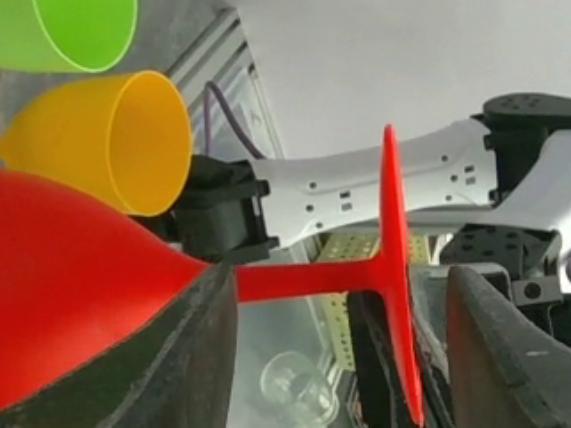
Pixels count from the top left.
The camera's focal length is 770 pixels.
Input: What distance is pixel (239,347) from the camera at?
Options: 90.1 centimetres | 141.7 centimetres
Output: 90.1 centimetres
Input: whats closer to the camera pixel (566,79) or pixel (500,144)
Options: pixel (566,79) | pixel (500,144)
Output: pixel (500,144)
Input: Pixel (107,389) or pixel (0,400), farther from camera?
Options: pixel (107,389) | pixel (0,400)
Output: pixel (0,400)
